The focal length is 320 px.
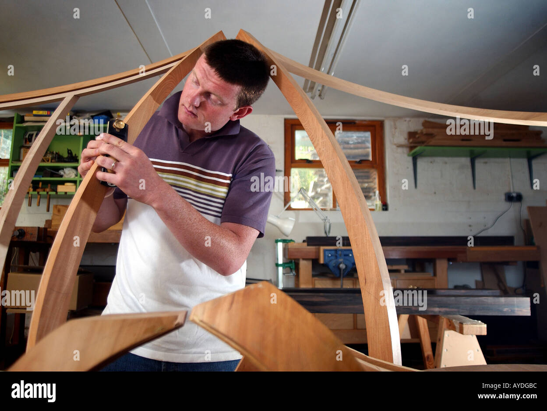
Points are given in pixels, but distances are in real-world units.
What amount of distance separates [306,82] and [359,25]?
1.02m

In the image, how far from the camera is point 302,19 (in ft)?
8.71

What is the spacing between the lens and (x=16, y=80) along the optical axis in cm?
359

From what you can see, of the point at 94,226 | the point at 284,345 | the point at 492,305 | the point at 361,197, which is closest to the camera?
the point at 284,345

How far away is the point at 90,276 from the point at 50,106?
2.27 metres

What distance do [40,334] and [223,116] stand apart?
0.74 m

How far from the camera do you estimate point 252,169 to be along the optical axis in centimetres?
102

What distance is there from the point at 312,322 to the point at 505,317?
4.59 meters

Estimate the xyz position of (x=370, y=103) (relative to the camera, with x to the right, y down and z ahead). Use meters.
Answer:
(1.26, -1.33, 4.14)

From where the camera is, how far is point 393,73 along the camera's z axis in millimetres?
3462

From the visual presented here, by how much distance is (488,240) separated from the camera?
417 cm

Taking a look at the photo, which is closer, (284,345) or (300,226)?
(284,345)

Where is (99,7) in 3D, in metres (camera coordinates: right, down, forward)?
(-1.37, -1.56, 2.52)

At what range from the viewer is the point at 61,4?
2476mm

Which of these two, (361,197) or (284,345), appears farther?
(361,197)

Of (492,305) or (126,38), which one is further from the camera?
(126,38)

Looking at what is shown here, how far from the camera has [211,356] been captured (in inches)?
34.9

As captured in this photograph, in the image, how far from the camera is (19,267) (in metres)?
3.34

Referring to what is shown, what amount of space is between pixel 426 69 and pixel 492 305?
2482 mm

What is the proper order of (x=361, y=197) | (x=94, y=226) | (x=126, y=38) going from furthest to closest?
(x=126, y=38) > (x=94, y=226) > (x=361, y=197)

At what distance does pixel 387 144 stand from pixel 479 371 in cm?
445

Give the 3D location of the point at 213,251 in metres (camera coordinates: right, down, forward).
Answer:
(-0.15, 0.12, 0.81)

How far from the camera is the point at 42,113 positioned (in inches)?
159
